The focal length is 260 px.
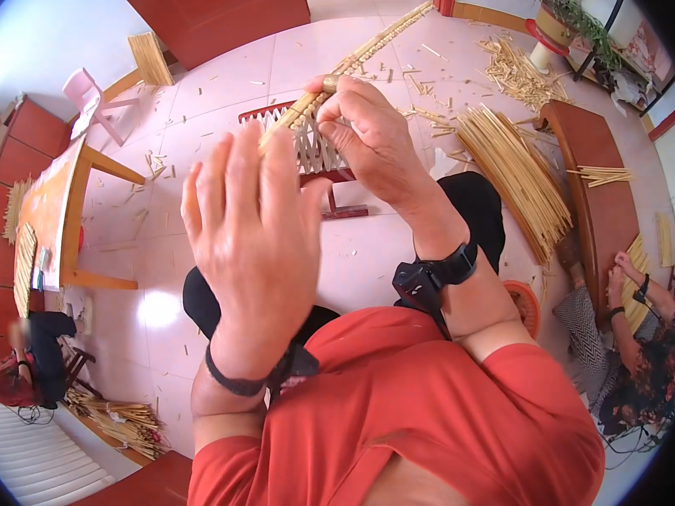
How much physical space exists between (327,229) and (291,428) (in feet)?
2.114

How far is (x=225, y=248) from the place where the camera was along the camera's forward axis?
0.135 m

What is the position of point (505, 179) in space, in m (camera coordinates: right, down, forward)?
(0.597, -0.249, 0.751)

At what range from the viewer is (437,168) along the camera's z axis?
0.824 m

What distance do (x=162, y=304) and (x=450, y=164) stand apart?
131.0 cm

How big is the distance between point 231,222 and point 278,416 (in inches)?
8.90

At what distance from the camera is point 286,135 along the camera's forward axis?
147mm

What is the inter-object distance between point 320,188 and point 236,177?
6.5cm

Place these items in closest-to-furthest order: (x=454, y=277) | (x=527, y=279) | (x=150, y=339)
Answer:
1. (x=454, y=277)
2. (x=527, y=279)
3. (x=150, y=339)

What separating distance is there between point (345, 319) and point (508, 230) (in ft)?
2.320

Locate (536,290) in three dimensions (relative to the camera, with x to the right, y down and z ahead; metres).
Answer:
(0.727, 0.144, 0.735)

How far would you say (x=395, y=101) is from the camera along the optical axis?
2.913ft

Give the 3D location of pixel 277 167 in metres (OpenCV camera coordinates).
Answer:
(-0.034, -0.048, 0.138)

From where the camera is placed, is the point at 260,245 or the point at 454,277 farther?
the point at 454,277

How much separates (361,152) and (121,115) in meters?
1.864

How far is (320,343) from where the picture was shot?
397 millimetres

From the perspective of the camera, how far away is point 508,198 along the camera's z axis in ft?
2.473

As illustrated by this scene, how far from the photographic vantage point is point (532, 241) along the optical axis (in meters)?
0.736

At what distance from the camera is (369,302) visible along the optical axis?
81.6cm

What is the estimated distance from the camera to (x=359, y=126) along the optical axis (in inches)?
7.54

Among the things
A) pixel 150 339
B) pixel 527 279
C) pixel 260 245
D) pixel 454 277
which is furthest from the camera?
pixel 150 339
